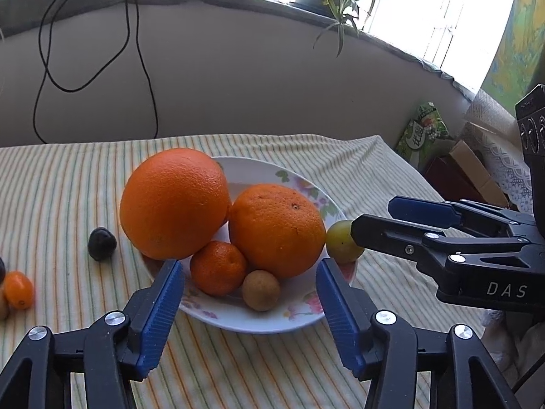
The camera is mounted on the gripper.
1. If I tell you to grab whichever is farther left in the image, which do you take, the large orange at <173, 204> or the small brown kiwi-like fruit at <261, 288>?
The large orange.
2. With pixel x growing to the right, is the x of the large orange at <173, 204> minus the x of the small brown kiwi-like fruit at <261, 288> negative or positive?
Negative.
3. If a label said the large orange at <173, 204> is shorter than the small brown kiwi-like fruit at <261, 288>, would the label be inaccurate?
Yes.
4. If the photo were a map with north at the top, would the small orange at <219, 267> be north of the large orange at <173, 204>?
No.
5. If the large orange at <173, 204> and the small brown kiwi-like fruit at <261, 288> were moved into a crowded drawer, which would need the larger clear patch, the large orange at <173, 204> or the small brown kiwi-like fruit at <261, 288>?
The large orange.
